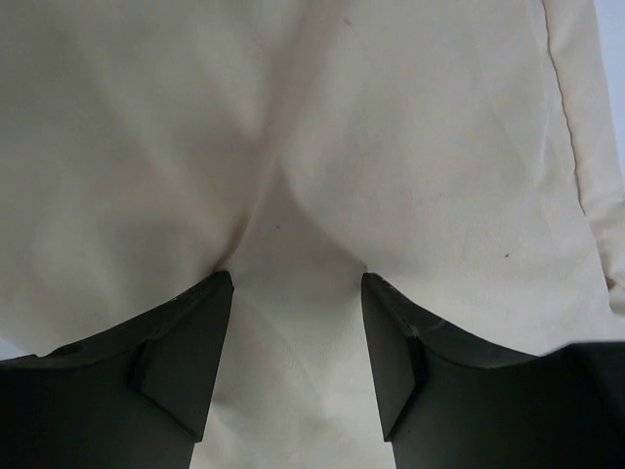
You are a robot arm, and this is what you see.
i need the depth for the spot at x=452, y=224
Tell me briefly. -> It's 15.3 cm away.
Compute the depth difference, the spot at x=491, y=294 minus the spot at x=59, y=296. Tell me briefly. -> By about 3.3 cm.
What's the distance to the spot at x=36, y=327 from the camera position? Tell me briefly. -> Around 13.4 cm.
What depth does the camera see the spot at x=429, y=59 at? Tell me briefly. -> Around 14.1 cm.
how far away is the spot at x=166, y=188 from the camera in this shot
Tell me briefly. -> Approximately 13.6 cm.
